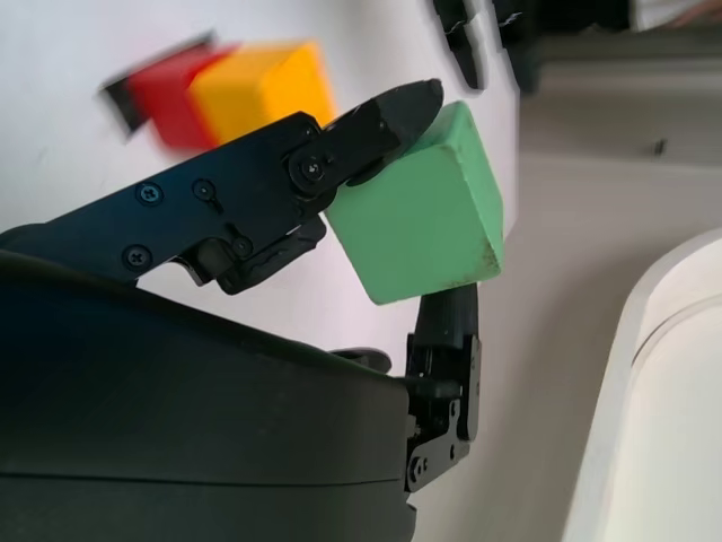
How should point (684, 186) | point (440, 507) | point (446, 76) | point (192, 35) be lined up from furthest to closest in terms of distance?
point (684, 186)
point (440, 507)
point (446, 76)
point (192, 35)

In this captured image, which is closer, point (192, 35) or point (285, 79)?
point (285, 79)

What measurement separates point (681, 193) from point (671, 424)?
57.6 cm

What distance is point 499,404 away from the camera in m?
0.787

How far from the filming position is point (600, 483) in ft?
1.944

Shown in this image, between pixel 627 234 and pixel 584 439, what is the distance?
499 mm

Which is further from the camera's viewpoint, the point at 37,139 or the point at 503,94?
the point at 503,94

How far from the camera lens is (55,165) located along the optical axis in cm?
22.7

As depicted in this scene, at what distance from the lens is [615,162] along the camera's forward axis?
115.3 centimetres

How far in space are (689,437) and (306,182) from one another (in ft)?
2.851

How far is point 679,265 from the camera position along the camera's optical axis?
2.743 ft

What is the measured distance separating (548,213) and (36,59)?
1044 millimetres

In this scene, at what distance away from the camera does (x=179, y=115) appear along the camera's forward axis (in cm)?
23.9

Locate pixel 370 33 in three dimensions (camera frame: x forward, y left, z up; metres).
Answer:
(0.424, 0.000, 0.229)

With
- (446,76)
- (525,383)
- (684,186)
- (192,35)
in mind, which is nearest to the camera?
(192,35)

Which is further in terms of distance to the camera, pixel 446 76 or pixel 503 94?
pixel 503 94

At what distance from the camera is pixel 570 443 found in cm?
72.2

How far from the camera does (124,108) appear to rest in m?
0.249

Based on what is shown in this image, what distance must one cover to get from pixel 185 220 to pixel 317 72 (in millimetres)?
185

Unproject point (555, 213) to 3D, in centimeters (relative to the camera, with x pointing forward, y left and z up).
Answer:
(106.5, -44.6, 13.9)

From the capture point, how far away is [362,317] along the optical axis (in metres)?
0.535

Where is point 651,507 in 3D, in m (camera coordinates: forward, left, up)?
(0.662, -0.424, -0.355)
